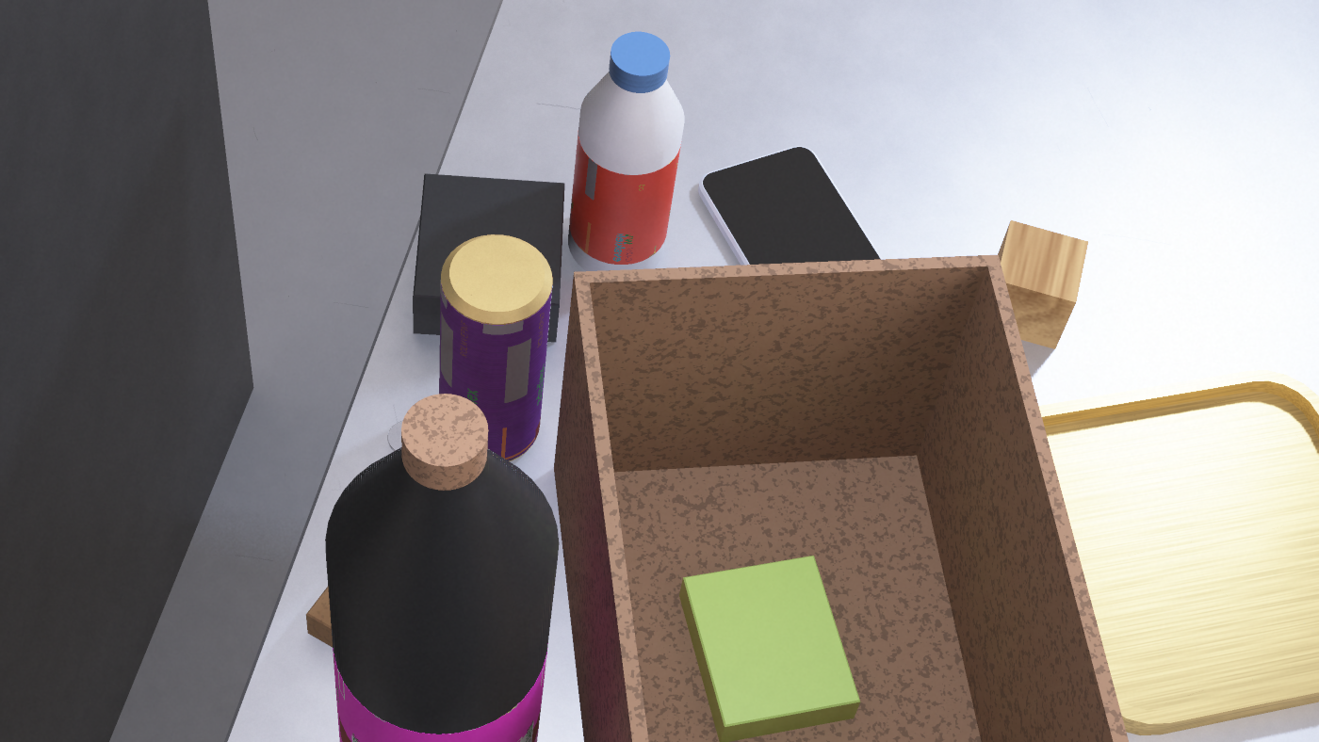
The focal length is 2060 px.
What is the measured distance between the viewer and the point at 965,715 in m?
1.014

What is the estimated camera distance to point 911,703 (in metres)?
1.014

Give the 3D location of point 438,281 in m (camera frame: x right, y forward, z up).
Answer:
(-0.117, 1.092, 0.048)

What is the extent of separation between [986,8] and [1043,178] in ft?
0.456

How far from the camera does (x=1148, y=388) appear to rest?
1124 millimetres

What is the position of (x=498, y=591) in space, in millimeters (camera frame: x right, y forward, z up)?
(-59, 752, -81)

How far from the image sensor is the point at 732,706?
0.982 metres

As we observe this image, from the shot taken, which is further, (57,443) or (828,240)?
(57,443)

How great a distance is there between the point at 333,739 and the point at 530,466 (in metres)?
0.181

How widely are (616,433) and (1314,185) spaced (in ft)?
1.580

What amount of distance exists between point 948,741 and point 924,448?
160 mm

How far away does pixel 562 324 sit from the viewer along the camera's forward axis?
112.7 centimetres

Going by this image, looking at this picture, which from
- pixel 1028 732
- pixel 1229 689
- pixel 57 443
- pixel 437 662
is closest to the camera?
pixel 437 662

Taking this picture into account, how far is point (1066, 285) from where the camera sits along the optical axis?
111.9cm

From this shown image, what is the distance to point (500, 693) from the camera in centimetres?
80.6

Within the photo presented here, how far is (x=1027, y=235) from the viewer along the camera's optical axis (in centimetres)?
113.7
